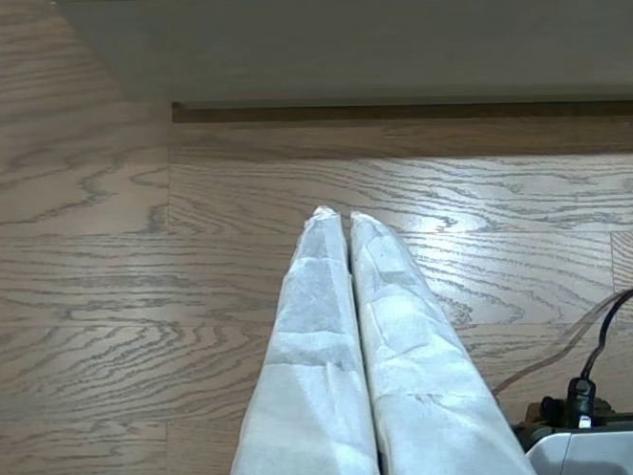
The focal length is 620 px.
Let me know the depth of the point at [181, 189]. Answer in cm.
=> Approximately 89 centimetres.
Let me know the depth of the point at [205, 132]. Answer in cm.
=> Approximately 90 centimetres.
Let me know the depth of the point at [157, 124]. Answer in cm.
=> Approximately 90 centimetres.
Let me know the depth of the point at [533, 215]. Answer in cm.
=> Approximately 89 centimetres.
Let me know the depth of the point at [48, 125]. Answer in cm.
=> Approximately 90 centimetres.
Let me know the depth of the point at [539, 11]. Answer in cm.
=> Approximately 62 centimetres.
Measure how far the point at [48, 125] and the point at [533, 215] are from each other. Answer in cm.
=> They're about 71 centimetres apart.
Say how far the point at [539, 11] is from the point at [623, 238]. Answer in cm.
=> About 41 centimetres.
